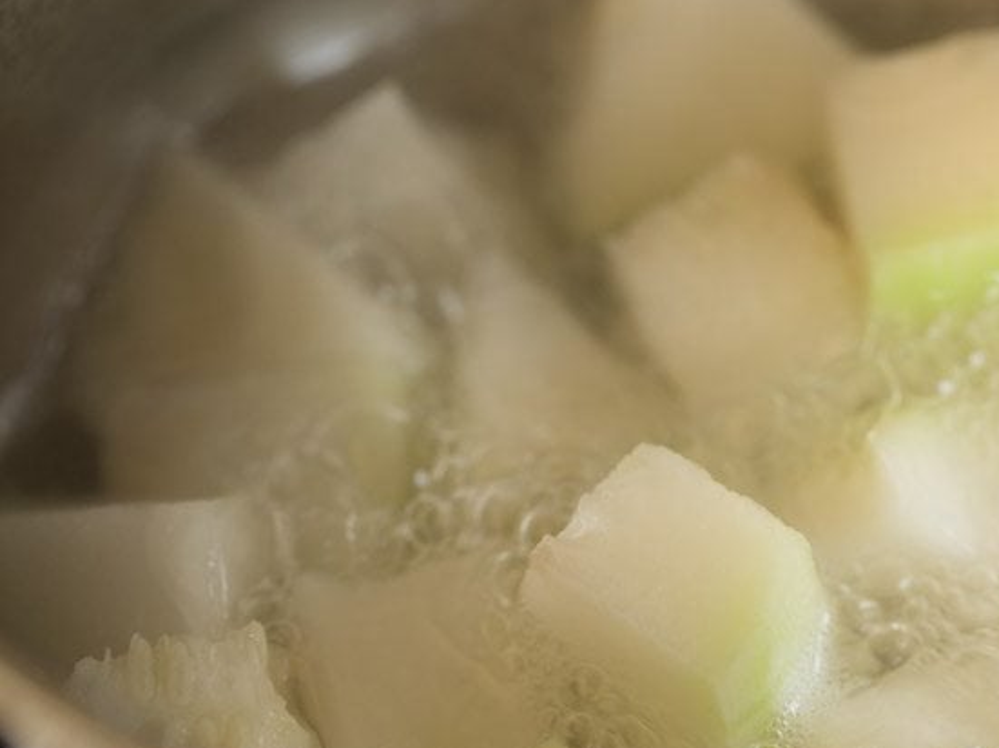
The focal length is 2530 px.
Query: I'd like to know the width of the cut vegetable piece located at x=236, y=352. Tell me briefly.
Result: The cut vegetable piece located at x=236, y=352: about 4.3 cm.
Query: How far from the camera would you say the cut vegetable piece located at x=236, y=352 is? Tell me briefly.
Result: The depth is 31.2 cm.
